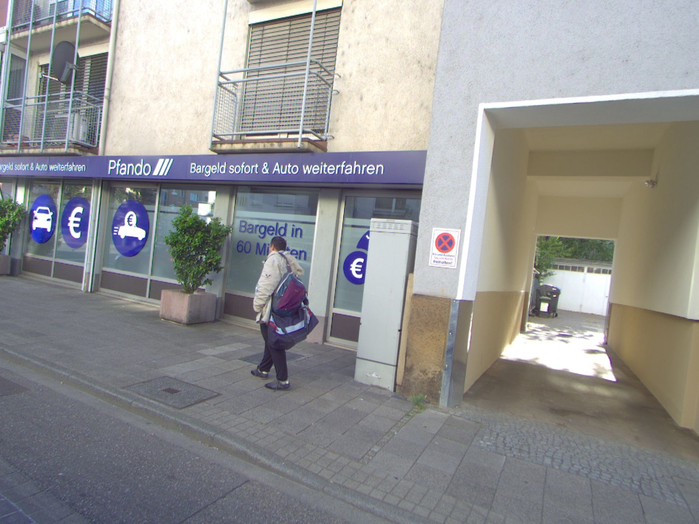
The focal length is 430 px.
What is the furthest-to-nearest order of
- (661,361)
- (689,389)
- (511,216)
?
(511,216)
(661,361)
(689,389)

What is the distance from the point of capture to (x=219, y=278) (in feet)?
25.8

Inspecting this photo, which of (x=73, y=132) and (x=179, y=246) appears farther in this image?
(x=73, y=132)

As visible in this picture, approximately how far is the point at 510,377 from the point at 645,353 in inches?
118

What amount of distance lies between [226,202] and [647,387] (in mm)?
7704

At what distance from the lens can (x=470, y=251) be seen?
15.1ft

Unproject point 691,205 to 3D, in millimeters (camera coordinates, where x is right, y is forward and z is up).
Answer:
(4243, 5571, 679)

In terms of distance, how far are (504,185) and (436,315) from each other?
2880 mm

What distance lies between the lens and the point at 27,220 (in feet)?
35.6

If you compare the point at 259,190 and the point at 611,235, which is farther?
the point at 611,235

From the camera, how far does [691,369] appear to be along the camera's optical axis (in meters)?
5.09

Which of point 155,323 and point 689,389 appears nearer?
point 689,389

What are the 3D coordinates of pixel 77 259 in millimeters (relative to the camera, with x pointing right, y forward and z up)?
(-6367, 9805, 64)

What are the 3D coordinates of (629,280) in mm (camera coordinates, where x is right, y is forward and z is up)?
(6234, 9890, -399)

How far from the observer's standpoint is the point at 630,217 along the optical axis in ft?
35.7

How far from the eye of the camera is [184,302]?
23.0ft

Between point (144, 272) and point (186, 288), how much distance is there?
88.6 inches

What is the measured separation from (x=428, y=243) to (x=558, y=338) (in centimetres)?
1022

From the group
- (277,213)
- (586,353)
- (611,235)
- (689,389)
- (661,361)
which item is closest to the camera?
(689,389)

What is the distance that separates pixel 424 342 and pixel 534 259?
10.7 m

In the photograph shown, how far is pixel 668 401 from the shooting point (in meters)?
5.79

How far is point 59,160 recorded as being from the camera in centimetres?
940

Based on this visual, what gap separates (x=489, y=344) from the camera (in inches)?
269
